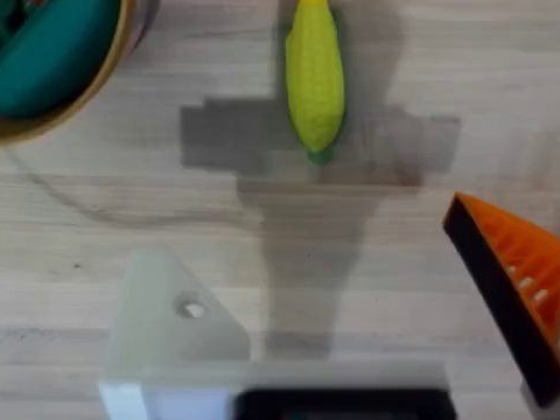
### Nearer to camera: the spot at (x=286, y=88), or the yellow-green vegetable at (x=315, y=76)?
yellow-green vegetable at (x=315, y=76)

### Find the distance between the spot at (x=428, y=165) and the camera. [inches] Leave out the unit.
12.0

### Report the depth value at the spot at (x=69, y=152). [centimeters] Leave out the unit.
27.9

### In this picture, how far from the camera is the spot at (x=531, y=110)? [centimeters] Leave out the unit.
29.7

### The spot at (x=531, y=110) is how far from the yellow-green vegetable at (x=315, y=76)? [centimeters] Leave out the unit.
15.8

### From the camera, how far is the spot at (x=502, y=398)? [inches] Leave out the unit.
15.1

